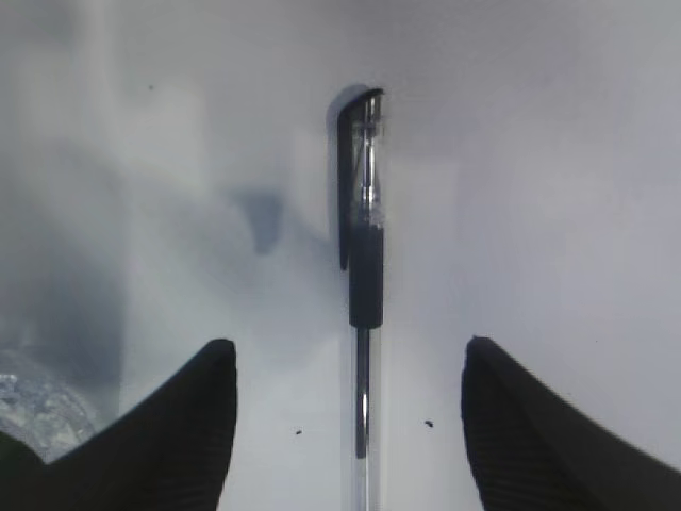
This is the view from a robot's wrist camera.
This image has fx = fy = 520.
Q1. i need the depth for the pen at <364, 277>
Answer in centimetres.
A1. Around 15.2 cm.

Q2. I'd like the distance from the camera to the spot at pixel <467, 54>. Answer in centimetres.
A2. Around 14.4 cm.

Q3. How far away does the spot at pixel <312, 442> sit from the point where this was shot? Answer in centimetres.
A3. Around 17.2 cm.

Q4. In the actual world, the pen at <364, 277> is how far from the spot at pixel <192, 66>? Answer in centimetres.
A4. Around 7.5 cm.

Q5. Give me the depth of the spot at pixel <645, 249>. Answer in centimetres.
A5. Around 16.0 cm.

